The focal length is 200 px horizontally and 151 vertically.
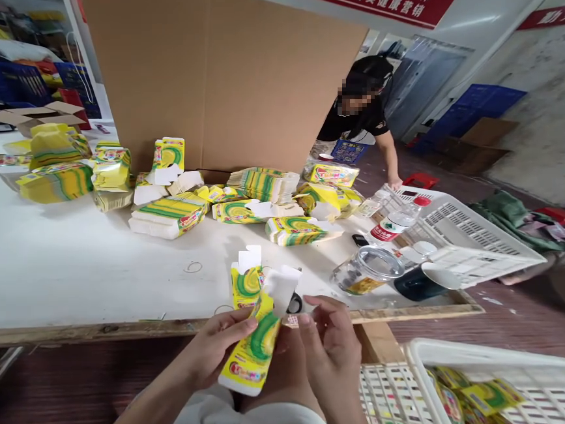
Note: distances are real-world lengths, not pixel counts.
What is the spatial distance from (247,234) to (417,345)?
47.7cm

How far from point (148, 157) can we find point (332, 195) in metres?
0.599

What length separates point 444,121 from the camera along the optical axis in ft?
14.367

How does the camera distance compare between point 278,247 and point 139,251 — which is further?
point 278,247

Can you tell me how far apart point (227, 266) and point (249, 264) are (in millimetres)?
52

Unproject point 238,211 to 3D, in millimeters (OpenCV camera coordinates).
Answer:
(-122, -3, 534)

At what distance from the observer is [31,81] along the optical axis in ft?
6.012

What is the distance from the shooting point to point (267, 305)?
277mm

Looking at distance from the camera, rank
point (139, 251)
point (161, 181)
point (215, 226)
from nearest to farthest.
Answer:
point (139, 251) → point (161, 181) → point (215, 226)

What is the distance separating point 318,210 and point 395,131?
6.249 meters

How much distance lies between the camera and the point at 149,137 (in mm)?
553

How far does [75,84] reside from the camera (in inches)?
74.83

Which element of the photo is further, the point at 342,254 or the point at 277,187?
the point at 342,254

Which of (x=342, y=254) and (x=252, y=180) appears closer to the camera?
(x=252, y=180)

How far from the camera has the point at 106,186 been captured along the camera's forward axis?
1.379ft

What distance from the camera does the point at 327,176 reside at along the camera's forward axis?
819 millimetres

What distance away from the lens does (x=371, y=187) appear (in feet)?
9.225

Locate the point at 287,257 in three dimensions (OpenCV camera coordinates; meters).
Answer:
(0.008, 0.158, 0.548)

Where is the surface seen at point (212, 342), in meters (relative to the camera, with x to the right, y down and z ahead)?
(-0.082, 0.198, 0.234)

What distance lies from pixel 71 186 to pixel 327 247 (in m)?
0.761

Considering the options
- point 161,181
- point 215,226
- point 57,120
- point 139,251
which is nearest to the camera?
point 139,251

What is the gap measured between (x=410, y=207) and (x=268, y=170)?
1.324ft

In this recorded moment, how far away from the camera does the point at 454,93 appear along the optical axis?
186.66 inches
